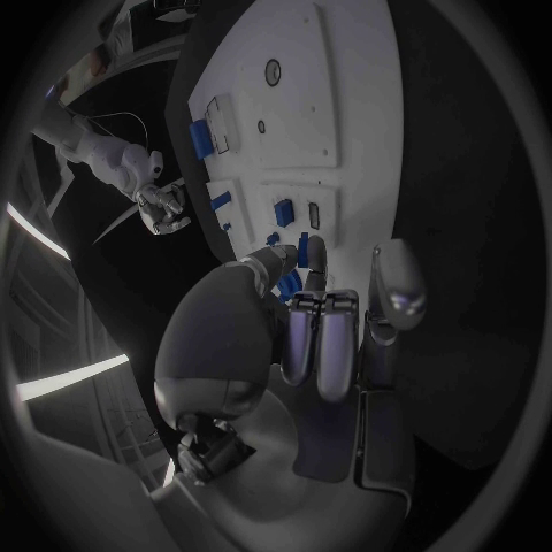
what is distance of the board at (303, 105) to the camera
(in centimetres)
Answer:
10.1 cm.
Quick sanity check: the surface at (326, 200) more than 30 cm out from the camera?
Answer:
No.
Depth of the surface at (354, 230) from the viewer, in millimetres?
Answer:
138 mm.
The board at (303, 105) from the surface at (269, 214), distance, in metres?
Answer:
0.127 m.
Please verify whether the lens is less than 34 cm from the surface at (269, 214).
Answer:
Yes.
